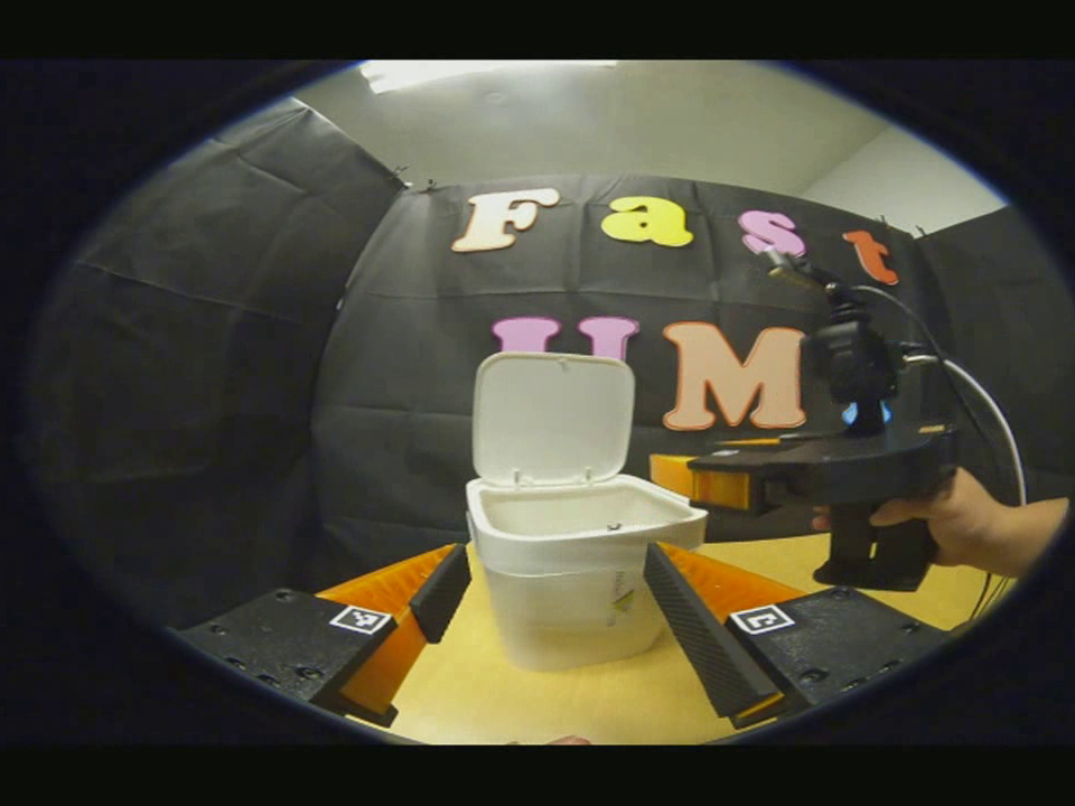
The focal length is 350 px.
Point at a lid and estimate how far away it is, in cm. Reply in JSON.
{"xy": [549, 395], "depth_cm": 41.7}
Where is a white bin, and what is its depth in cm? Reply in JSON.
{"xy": [564, 518], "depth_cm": 43.3}
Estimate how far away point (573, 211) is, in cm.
83.4
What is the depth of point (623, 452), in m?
0.452
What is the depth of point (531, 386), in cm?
40.8
